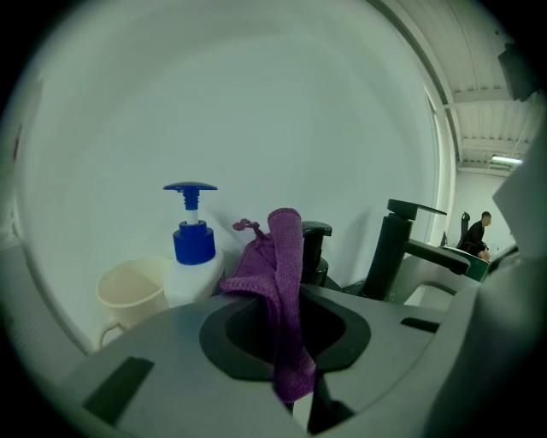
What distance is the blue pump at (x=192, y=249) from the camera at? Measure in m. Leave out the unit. 0.078
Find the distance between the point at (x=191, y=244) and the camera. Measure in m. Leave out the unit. 0.078
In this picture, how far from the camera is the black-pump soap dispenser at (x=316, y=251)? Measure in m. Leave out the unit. 0.141
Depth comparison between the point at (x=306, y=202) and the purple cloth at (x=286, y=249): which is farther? point at (x=306, y=202)
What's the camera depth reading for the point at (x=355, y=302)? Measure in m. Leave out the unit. 0.062
